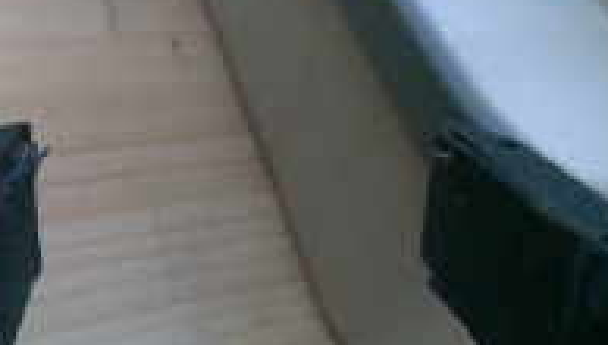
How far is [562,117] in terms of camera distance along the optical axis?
0.27m

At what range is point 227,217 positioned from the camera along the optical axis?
0.20 m

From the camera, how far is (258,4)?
0.20m

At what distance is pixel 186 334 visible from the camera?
0.17m

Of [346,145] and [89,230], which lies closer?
[346,145]

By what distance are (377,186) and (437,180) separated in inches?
1.55

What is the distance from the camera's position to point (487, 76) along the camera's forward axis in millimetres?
268

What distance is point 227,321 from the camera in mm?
175

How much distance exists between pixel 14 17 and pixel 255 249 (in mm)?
114

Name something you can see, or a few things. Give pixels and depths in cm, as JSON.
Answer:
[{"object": "basin wall", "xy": [311, 114], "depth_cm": 17.4}]

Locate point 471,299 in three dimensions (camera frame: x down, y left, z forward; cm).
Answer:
(1.6, -2.1, 9.4)

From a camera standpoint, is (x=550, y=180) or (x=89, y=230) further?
(x=89, y=230)

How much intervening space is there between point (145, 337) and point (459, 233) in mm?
97

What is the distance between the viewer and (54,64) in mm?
208

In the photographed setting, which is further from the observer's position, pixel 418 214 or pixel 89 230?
pixel 89 230

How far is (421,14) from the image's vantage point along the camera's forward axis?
12.5 cm

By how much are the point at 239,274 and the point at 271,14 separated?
7.2cm

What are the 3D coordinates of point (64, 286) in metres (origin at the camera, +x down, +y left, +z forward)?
(0.029, 0.060, 0.166)
